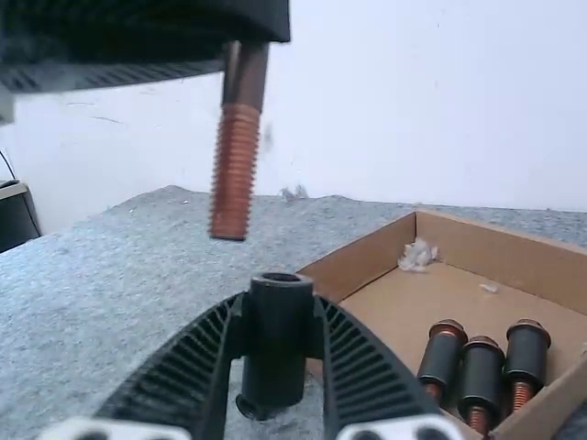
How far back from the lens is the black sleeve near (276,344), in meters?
0.120

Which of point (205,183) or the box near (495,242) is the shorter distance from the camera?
box near (495,242)

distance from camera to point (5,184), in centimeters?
100.9

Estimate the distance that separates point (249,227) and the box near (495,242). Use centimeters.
28.6

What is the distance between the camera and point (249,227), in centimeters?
49.0

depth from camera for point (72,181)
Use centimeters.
91.8

